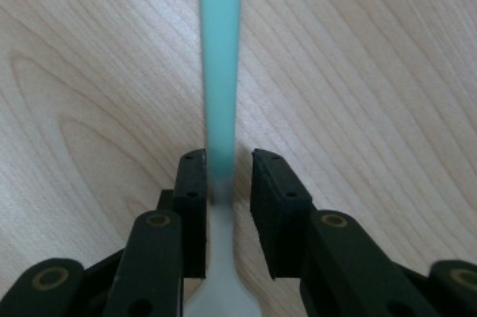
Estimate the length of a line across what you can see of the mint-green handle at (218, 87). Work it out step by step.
Actual size ~ 1.2 cm
Opposite edges: (204, 87), (235, 87)
Size in pixels = 235 - 204 = 31 px
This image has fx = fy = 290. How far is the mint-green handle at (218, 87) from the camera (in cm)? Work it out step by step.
Depth = focal length * actual size / size in pixels = 290 * 1.2 / 31 = 11.2 cm
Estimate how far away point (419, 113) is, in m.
0.117
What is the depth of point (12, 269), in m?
0.115
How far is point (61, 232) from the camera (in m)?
0.115
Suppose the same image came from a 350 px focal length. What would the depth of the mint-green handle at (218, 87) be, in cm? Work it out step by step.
Depth = focal length * actual size / size in pixels = 350 * 1.2 / 31 = 13.5 cm
